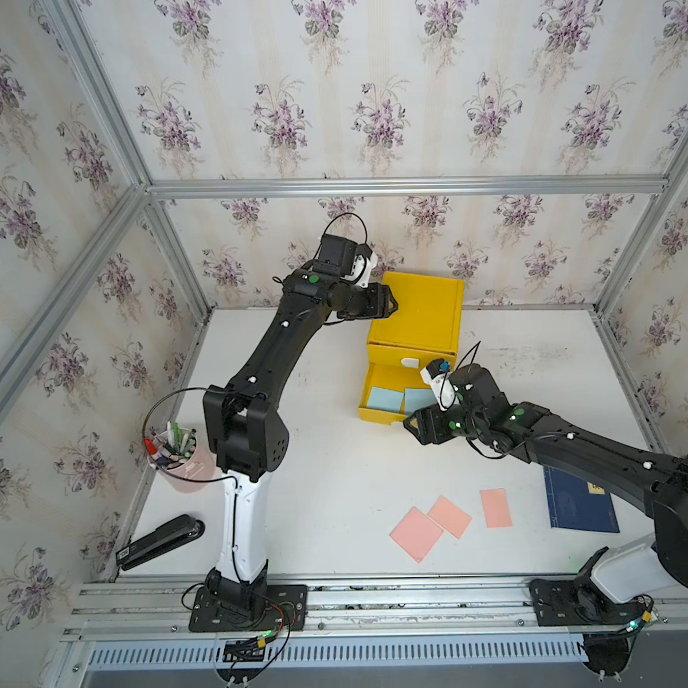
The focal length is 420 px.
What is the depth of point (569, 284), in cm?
123.1
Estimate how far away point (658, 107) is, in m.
0.864
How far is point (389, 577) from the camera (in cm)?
78.7
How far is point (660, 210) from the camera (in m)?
1.006
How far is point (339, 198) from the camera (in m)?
1.024
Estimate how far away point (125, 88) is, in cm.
82.0
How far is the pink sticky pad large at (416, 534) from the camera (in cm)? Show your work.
Actual size: about 8.1 cm
Endpoints: (401, 548), (431, 519)
Apparent size = sqrt((431 - 401)^2 + (548 - 519)^2) = 42 px
Distance = focal length * actual size / apparent size = 420 * 8.1 / 42 = 81.0 cm
